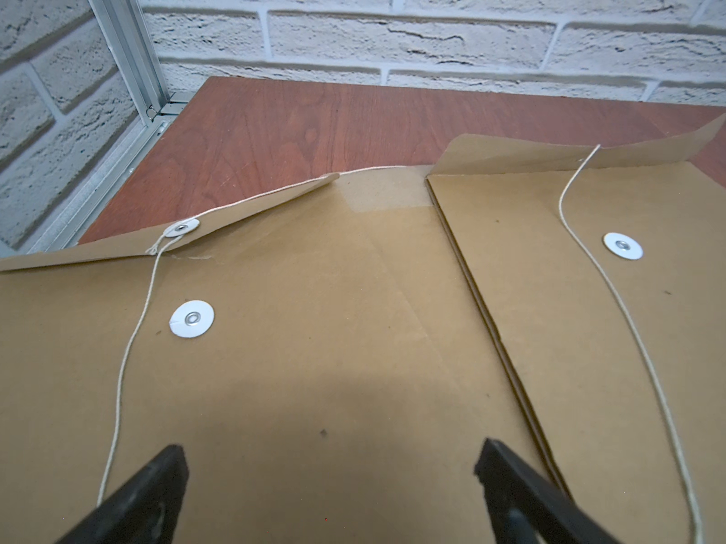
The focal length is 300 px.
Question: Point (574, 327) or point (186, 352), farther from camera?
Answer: Point (574, 327).

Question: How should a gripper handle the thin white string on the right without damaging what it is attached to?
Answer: Pinch the string gently near its loose end and move it slowly without yanking.

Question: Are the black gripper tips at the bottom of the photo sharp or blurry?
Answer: Somewhat blurry

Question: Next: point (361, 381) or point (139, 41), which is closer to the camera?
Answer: Point (361, 381).

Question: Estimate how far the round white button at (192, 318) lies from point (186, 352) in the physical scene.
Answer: ~2 cm.

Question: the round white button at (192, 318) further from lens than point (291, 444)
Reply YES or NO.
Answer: YES.

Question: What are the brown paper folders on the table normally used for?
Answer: Holding documents

